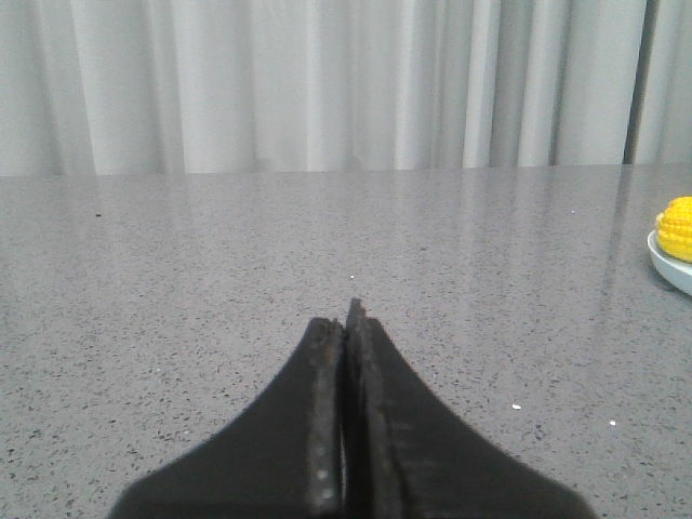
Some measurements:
For this image, determine the depth of point 483,227. 0.528 m.
For this image, determine the depth of point 258,109. 0.782 m.
For this image, determine the depth of point 358,494. 0.081 m.
